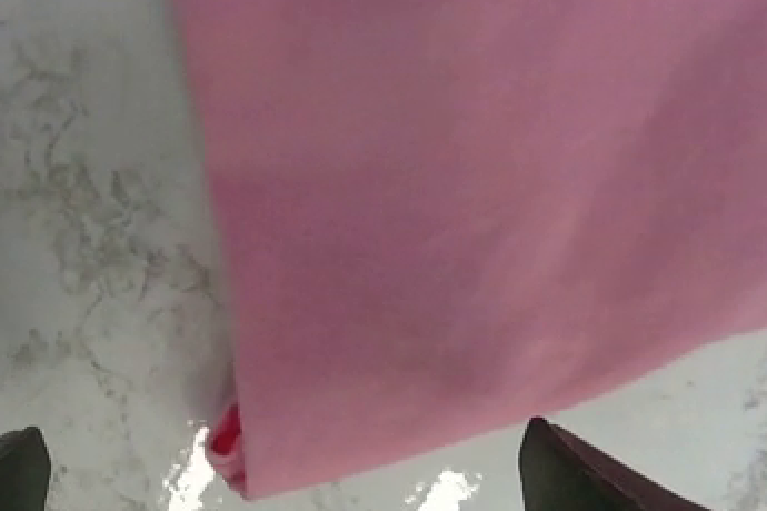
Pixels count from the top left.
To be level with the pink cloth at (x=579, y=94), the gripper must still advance 45 millimeters.
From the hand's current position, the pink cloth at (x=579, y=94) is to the right.
